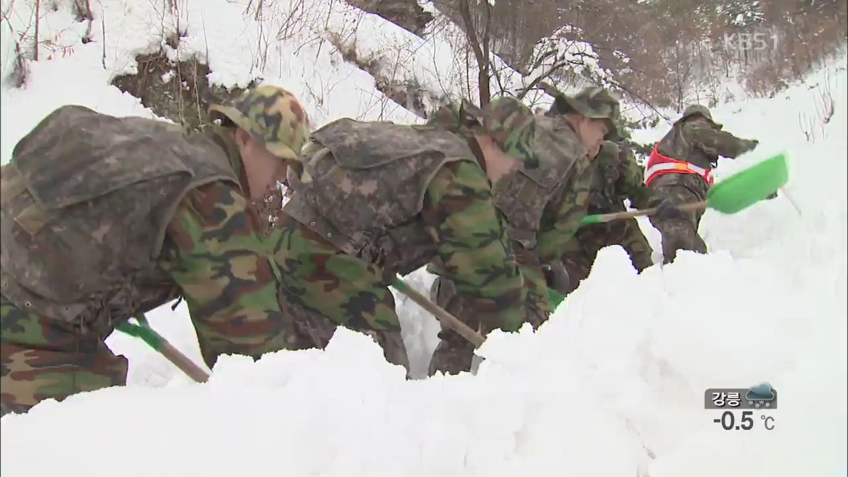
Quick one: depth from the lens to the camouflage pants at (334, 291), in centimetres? 271.1
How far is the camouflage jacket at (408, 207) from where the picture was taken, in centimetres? 251.5
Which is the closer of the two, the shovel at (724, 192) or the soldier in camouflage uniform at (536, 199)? soldier in camouflage uniform
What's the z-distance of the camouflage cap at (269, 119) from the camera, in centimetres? 208.6
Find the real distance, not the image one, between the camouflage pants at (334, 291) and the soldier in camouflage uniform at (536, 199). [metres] 0.813
